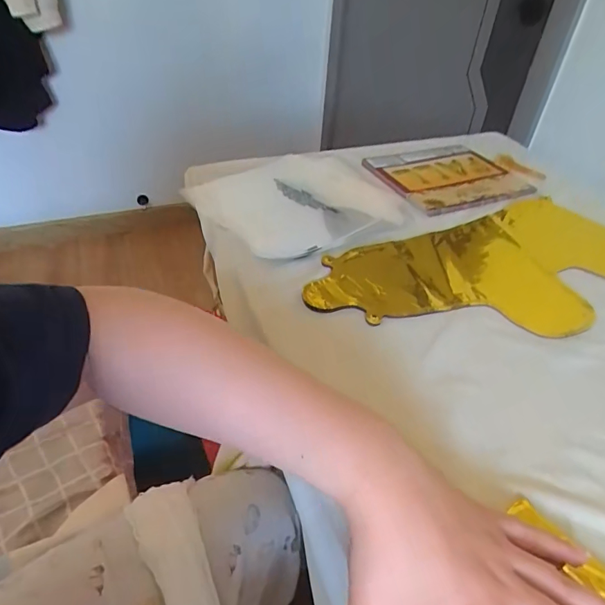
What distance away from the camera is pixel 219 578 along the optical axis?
18.42 inches

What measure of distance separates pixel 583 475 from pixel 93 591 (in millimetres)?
422

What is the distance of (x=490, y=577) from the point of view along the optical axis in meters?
0.237

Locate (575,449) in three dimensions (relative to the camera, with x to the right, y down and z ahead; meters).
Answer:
(0.200, 0.108, 0.331)

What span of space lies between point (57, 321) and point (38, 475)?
1.569ft

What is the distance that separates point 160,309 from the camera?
33.2cm

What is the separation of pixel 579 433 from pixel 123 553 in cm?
42.4

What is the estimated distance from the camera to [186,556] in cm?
43.0

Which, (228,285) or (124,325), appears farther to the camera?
(228,285)

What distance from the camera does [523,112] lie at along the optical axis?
38.03 inches

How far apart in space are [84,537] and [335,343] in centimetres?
32.8

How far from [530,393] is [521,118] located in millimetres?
818

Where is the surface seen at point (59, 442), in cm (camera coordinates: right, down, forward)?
(-37.4, 21.5, 69.5)

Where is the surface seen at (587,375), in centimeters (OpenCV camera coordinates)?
(24.6, 6.3, 39.0)

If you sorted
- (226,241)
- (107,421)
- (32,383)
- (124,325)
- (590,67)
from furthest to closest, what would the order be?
(590,67)
(107,421)
(226,241)
(124,325)
(32,383)

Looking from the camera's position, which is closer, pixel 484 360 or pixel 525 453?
pixel 525 453

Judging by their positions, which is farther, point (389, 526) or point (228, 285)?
point (228, 285)

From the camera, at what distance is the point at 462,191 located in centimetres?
65.1

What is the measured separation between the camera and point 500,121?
1.053 m

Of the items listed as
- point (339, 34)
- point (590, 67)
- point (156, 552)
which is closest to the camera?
point (156, 552)

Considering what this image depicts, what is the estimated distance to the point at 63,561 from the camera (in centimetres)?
43.5

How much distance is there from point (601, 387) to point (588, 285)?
16.0 cm

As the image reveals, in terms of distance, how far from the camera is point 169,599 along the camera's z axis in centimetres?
41.9
